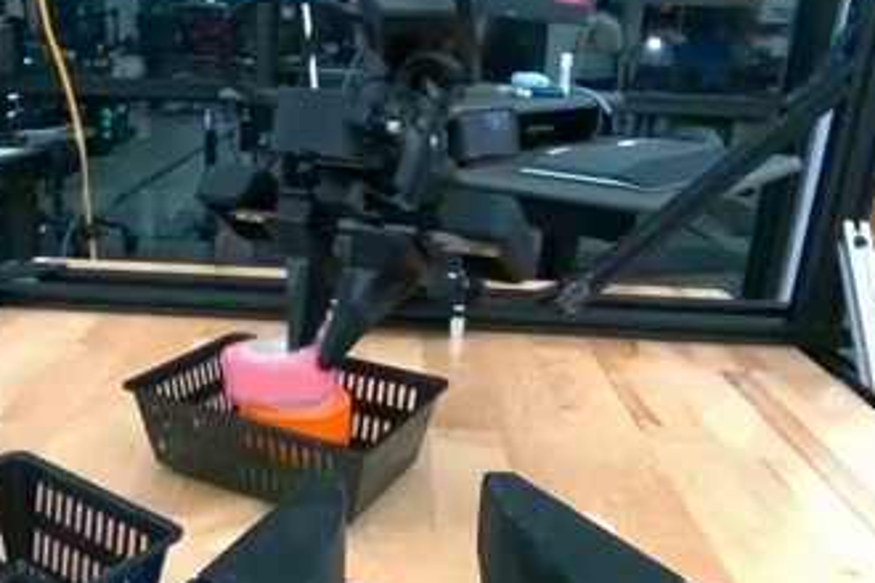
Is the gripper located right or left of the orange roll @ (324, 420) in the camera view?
Right.
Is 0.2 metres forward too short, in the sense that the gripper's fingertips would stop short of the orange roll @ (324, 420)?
Yep.
